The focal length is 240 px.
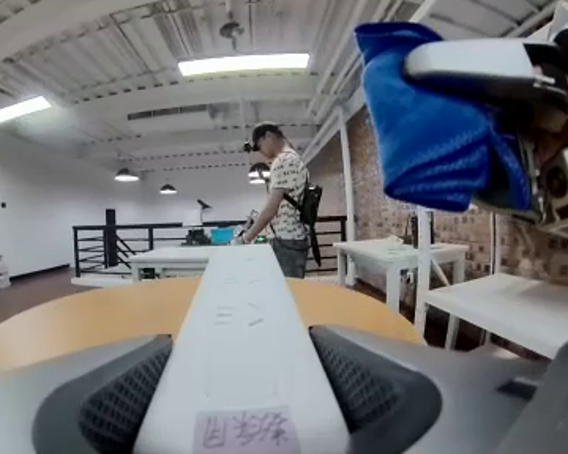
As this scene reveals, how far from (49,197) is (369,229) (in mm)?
5174

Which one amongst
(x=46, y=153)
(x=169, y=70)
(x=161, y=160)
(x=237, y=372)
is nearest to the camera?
(x=237, y=372)

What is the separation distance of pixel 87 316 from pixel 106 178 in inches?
207.93

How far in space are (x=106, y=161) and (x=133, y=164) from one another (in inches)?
25.53

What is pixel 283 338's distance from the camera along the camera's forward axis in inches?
3.62

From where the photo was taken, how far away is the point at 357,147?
3.238 metres

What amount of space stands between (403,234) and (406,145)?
2567 millimetres

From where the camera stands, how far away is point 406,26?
0.129 m

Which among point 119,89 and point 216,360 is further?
point 119,89

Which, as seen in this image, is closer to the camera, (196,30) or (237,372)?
(237,372)

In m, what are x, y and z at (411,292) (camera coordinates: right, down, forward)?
(1.222, 0.621, 2.202)

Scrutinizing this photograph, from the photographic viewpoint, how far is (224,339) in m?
0.089

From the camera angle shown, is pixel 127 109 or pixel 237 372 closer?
pixel 237 372

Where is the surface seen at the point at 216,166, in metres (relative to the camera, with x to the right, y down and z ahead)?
(-1.330, -1.241, 4.581)

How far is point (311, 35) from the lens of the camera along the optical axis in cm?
213.4

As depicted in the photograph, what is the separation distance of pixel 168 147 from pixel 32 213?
2.736 meters

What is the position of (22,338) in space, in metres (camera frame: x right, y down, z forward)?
(-0.538, 0.256, 0.297)

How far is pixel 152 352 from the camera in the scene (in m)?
0.069

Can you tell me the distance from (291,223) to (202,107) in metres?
2.601

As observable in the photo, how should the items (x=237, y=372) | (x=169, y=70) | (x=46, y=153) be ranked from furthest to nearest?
1. (x=46, y=153)
2. (x=169, y=70)
3. (x=237, y=372)

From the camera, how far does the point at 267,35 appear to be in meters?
2.073

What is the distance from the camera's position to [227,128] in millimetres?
4060

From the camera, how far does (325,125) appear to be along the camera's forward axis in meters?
3.839
